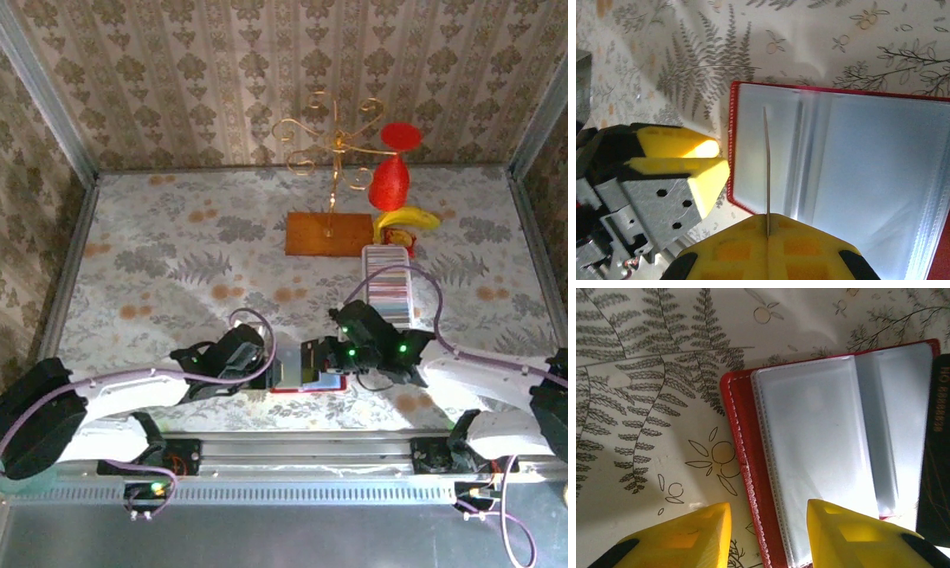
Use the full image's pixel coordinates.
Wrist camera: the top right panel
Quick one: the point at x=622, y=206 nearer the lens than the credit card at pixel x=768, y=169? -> Yes
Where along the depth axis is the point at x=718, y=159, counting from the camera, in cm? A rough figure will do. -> 16
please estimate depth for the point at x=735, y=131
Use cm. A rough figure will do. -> 18
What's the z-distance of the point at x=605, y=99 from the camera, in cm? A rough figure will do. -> 39
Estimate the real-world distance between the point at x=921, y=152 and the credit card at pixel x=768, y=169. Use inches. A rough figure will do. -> 4
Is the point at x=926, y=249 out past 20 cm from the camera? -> No
